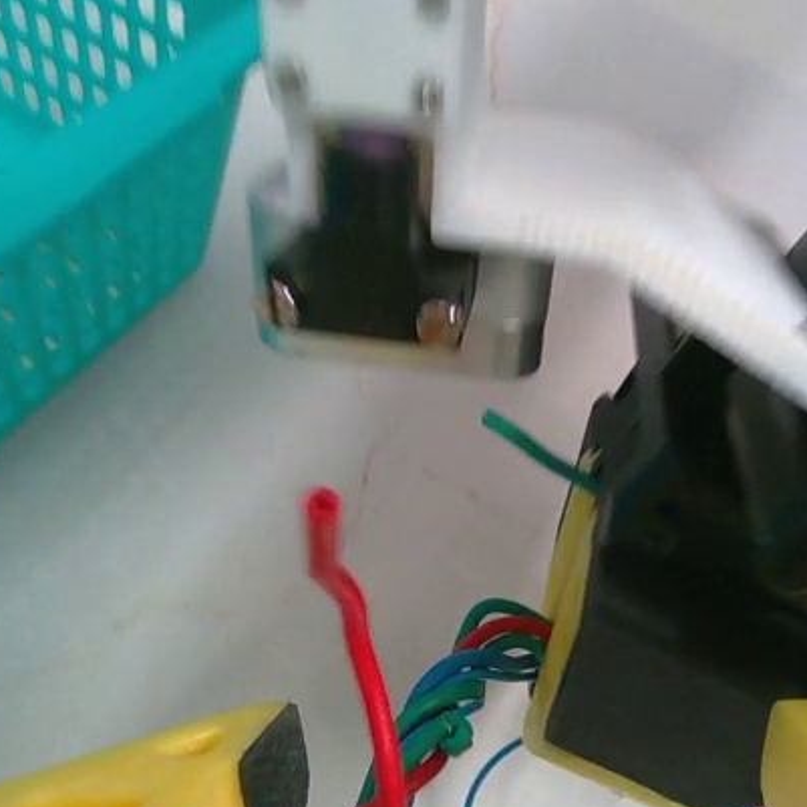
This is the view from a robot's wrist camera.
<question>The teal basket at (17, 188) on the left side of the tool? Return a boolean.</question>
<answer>true</answer>
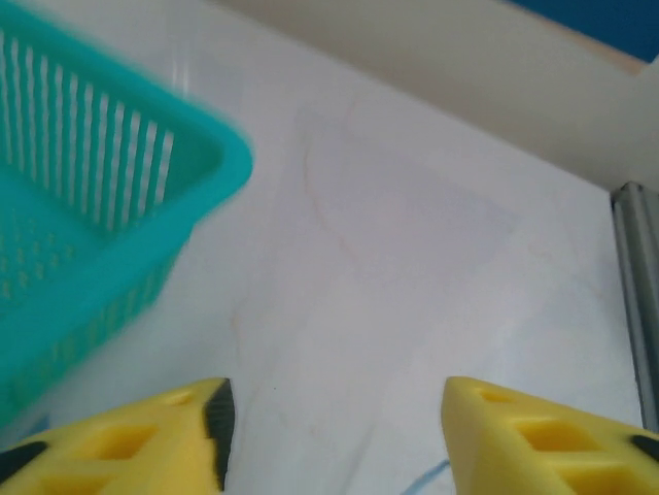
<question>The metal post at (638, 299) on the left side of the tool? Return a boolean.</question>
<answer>false</answer>
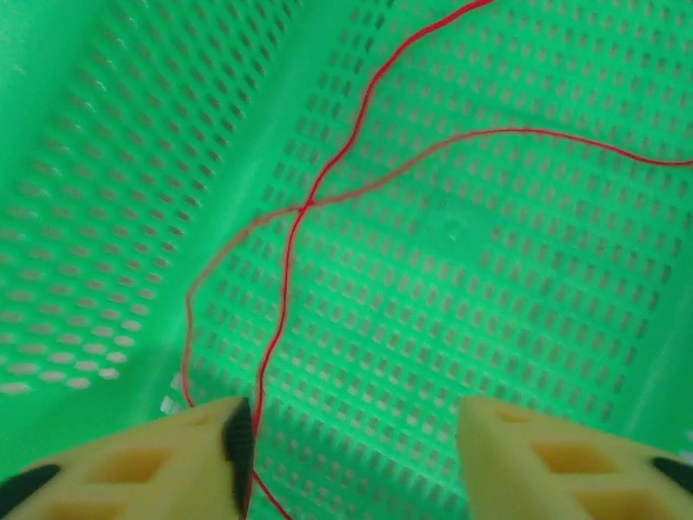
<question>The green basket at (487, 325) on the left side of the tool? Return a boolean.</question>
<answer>false</answer>
